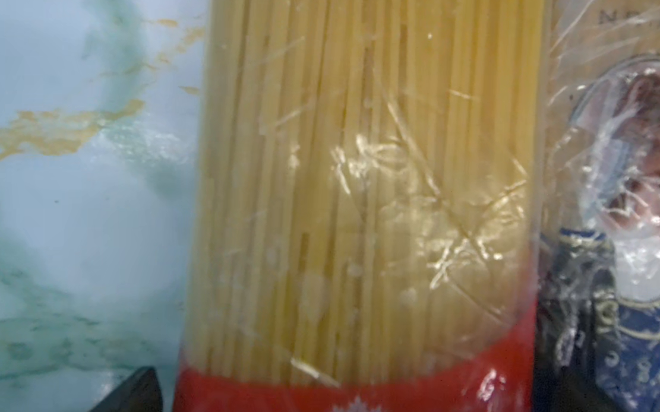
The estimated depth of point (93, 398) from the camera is 0.109 m.
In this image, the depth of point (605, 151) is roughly 0.095 m.
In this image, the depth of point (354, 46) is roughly 0.077 m.
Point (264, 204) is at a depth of 0.079 m.
